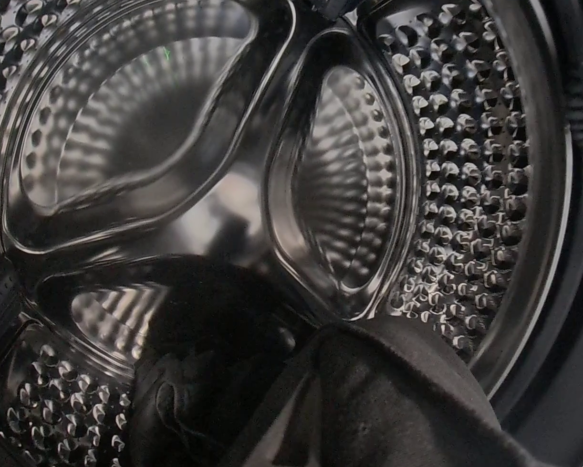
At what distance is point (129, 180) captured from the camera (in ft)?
0.670

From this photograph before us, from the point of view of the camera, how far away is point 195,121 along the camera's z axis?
8.47 inches

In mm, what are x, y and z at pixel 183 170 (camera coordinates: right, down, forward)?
(-98, -56, 216)

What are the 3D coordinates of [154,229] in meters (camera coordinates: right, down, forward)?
(-0.125, -0.004, 0.217)

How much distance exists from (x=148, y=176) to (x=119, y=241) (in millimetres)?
67

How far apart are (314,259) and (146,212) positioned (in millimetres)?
180

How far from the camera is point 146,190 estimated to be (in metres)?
0.209

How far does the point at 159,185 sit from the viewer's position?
0.692 feet

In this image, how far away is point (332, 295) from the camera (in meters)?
0.308

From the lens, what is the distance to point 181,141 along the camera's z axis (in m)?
0.213

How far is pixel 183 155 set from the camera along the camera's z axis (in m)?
0.213

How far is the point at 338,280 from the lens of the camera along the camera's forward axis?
314 millimetres

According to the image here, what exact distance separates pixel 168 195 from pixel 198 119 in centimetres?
7.4

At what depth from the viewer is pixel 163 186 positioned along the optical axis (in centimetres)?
21.2

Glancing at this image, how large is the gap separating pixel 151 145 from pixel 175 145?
22 millimetres

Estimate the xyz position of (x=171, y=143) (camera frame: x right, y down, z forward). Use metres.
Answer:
(-0.110, -0.081, 0.211)
